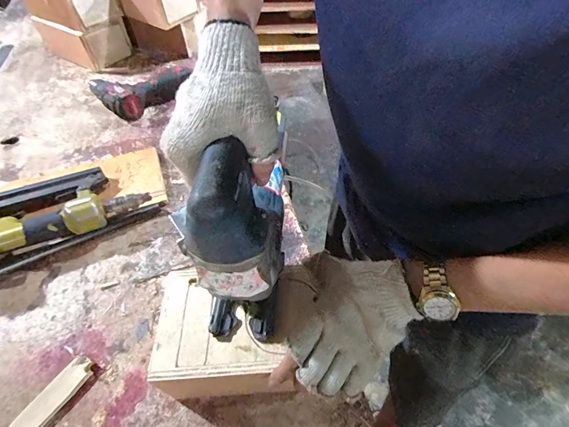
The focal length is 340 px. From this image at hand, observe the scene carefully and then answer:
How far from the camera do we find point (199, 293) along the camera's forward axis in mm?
390

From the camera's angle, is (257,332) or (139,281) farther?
(139,281)

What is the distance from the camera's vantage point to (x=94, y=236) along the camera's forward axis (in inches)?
21.60

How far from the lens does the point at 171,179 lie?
0.625 meters

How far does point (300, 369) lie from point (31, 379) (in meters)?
0.339

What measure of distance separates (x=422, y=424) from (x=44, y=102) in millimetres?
991

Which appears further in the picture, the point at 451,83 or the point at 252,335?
the point at 252,335

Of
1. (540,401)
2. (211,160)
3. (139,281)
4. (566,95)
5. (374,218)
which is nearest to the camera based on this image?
(566,95)

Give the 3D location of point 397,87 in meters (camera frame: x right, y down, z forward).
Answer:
(0.074, -0.083, 0.218)

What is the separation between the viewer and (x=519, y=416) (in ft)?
3.157

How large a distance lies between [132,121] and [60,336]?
446mm

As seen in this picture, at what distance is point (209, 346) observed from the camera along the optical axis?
356 millimetres

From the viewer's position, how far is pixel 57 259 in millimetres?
536

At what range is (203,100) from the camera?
0.826ft

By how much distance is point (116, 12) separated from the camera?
2.721 feet

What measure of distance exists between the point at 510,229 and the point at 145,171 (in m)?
0.572

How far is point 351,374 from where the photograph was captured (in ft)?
1.064

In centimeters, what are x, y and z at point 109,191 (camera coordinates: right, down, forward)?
(-29.5, -3.8, 60.0)

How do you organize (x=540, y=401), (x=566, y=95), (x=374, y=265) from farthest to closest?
(x=540, y=401)
(x=374, y=265)
(x=566, y=95)

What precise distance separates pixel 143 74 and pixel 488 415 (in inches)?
52.98

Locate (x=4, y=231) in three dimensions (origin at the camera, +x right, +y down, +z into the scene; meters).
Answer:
(-0.390, 0.025, 0.506)

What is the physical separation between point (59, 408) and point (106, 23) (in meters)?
0.798

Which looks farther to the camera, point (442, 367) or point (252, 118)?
point (442, 367)
